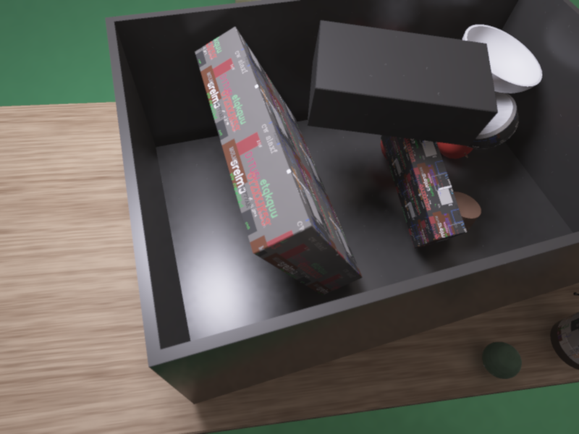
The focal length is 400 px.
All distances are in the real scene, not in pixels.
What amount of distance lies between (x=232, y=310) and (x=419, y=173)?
0.293 meters

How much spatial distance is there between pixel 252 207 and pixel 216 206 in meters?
0.225

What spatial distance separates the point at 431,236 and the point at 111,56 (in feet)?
1.373

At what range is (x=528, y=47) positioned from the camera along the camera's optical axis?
61.2cm

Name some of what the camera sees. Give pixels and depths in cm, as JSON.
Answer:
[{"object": "ball", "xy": [501, 360], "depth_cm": 46.5}, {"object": "bowl", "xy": [506, 59], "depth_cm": 60.8}, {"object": "box", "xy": [423, 190], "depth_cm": 48.9}]

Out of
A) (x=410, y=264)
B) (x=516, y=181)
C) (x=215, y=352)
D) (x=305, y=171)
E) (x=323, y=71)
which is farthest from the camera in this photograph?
(x=516, y=181)

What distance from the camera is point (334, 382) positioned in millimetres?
478

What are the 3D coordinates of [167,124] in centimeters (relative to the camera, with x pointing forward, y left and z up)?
(60.9, 18.6, 14.2)

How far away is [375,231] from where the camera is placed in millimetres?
588

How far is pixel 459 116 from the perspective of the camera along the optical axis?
44.1 cm

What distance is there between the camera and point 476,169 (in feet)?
2.172

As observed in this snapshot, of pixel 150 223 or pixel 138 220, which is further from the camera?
pixel 150 223

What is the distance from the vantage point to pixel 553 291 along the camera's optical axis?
559mm

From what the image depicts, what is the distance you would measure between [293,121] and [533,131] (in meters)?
0.385

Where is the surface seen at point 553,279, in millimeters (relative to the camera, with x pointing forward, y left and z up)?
(474, -313, -74)

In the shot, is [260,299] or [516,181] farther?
[516,181]

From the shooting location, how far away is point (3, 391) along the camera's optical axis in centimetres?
45.0

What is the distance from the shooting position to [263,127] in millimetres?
410
